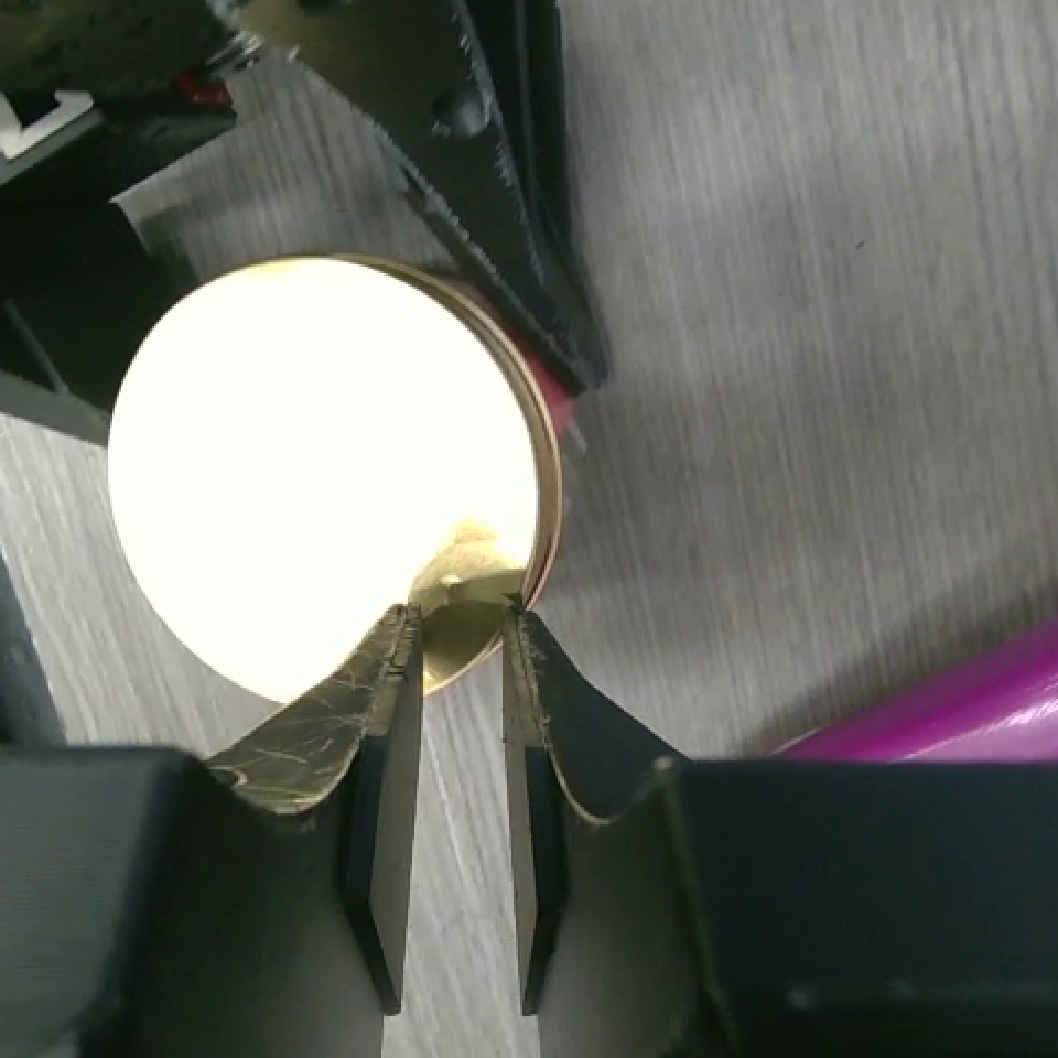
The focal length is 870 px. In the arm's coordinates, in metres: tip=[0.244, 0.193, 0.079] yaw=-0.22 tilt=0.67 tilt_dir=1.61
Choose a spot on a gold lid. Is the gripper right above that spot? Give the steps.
Gold lid: at (333, 452)
Spot straight below the gripper: (461, 631)
Offset right in the image ~ -0.022 m
Offset up in the image ~ 0.030 m
Image right, in the arm's axes = (cos(yaw), sin(yaw)) = (cos(-0.22), sin(-0.22)) = (0.976, -0.218)
Image up, in the arm's axes = (-sin(yaw), cos(yaw)) = (0.218, 0.976)
Move = offset right * image right + offset up * image up = -0.022 * (0.976, -0.218) + 0.030 * (0.218, 0.976) = (-0.015, 0.034) m
Target = tip + move = (0.244, 0.193) + (-0.015, 0.034) = (0.229, 0.227) m
Length of the move = sqrt((-0.015)**2 + 0.034**2) = 0.037 m
Lined up (within 0.02 m)? 0.037 >= 0.02, so no
